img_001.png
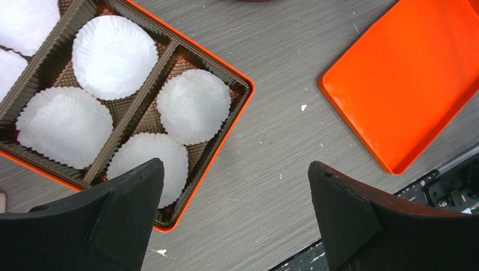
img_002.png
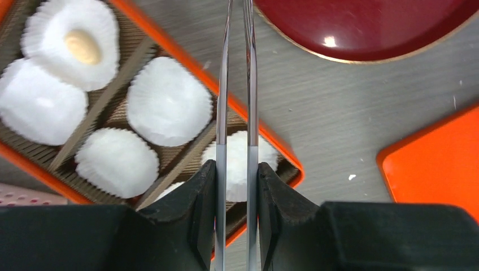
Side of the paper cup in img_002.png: left.
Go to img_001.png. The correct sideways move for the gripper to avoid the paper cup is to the right.
